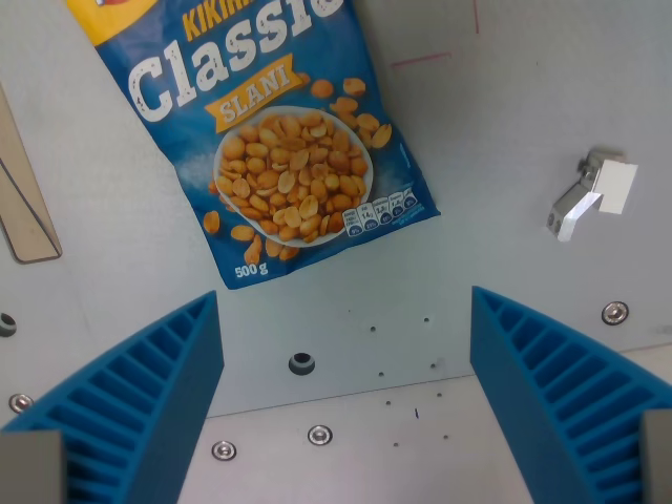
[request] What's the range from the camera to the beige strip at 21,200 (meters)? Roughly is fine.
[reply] About 0.39 metres.
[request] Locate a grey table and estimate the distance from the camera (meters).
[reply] 504,126, 0.38 metres
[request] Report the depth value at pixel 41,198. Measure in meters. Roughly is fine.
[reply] About 0.39 metres.
